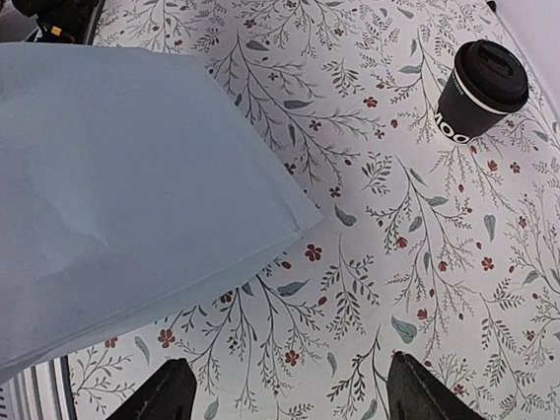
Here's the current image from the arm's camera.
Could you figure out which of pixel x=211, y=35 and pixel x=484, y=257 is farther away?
Pixel x=211, y=35.

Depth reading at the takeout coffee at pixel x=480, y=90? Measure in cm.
Approx. 26.5 cm.

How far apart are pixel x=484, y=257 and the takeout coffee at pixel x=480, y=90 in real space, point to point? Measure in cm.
Approx. 18.3 cm.

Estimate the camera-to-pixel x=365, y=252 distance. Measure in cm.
Approx. 32.9 cm.

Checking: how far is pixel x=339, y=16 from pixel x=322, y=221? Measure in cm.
Approx. 31.5 cm.

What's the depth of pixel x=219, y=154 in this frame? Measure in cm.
Approx. 22.7 cm.

